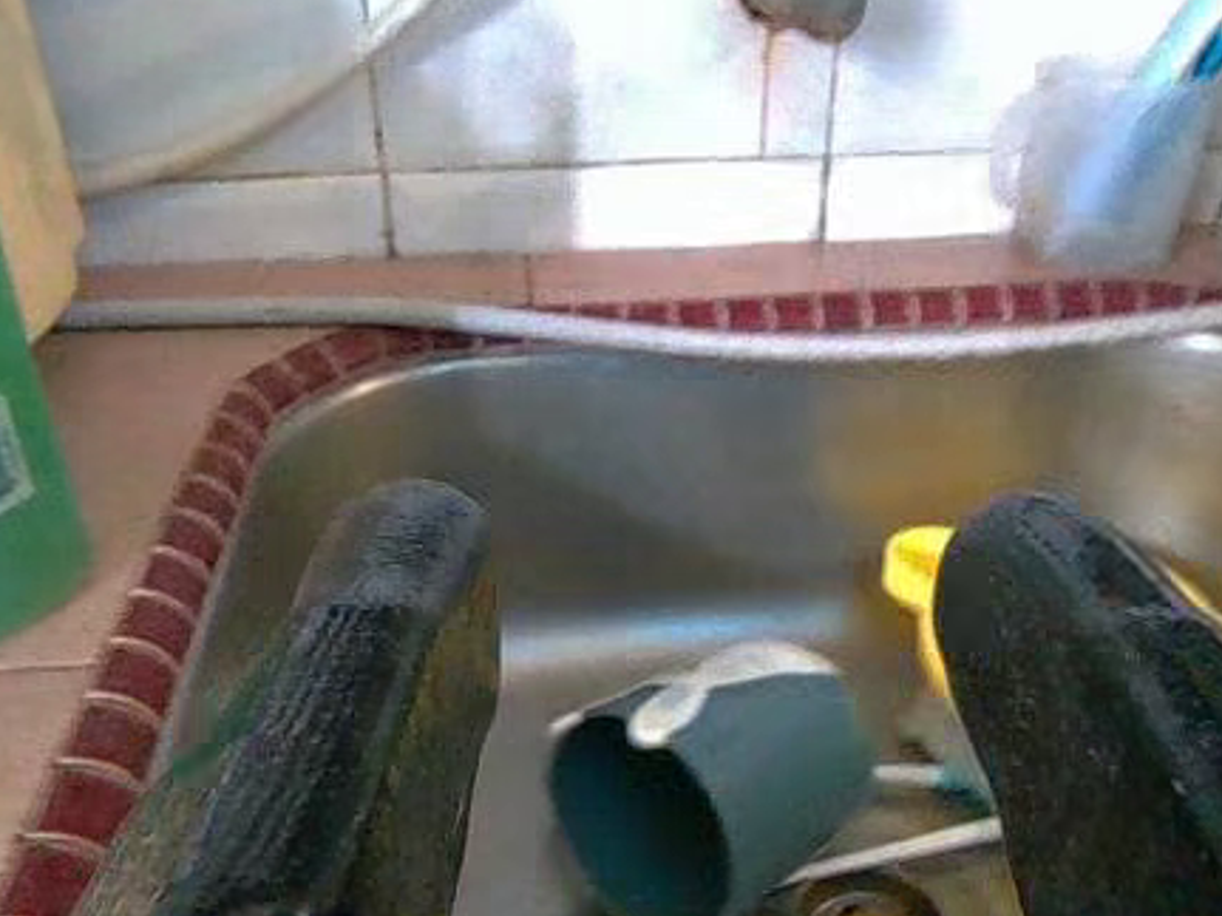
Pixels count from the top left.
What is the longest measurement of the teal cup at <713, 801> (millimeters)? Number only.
111

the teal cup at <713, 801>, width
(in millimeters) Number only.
75

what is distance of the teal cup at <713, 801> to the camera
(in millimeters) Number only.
345

